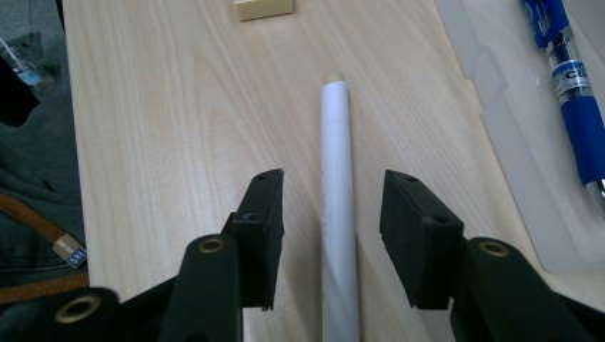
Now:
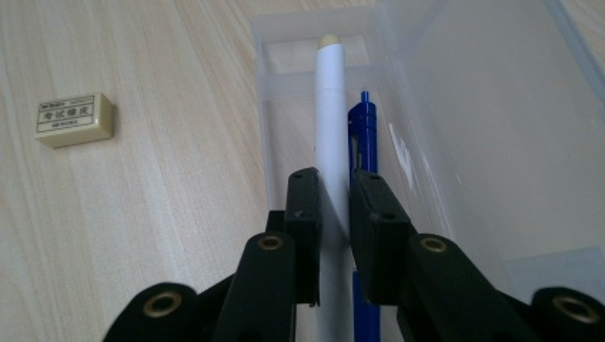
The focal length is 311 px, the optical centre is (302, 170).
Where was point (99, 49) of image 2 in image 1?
out of view
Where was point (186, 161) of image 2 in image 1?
[365, 29]
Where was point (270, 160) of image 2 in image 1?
[446, 28]
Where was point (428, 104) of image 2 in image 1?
out of view
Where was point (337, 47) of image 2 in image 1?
out of view
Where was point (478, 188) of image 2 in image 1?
out of view
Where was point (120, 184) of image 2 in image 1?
[307, 47]
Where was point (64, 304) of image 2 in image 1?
[275, 135]
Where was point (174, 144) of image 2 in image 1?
[351, 17]
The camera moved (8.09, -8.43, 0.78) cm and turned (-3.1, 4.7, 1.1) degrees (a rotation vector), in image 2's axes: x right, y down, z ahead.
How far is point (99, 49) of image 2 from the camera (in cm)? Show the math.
Match in image 1: out of view, so can't triangulate
Depth by eye ≈ 19.0 cm
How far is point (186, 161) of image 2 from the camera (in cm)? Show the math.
Match in image 1: (365, 29)
Lens distortion: small
Corrected for the turn = (365, 29) rotated by (3.1, -4.7, -1.1) degrees = (337, 9)
Parallax in y = 9 - 161 = -152 px
Pixels from centre = 9 - 170 = -161 px
Depth = (focal length × move down - pixels from centre × move ahead) / parallax = (311 × (-8.43) - (-161) × 0.78) / (-152) = (-2621.73 - (-125.58)) / (-152) = -2496.15 / (-152) = 16.4 cm
